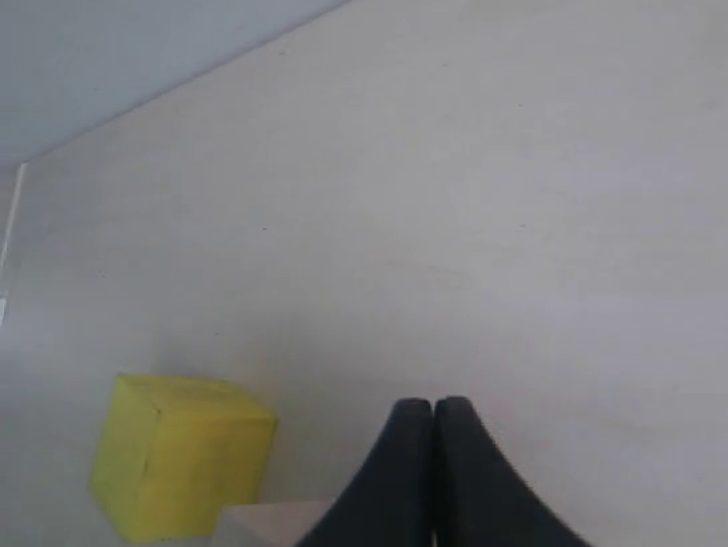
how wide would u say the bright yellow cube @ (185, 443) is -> approx. 8 centimeters
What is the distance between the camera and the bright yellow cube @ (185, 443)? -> approx. 30 centimeters
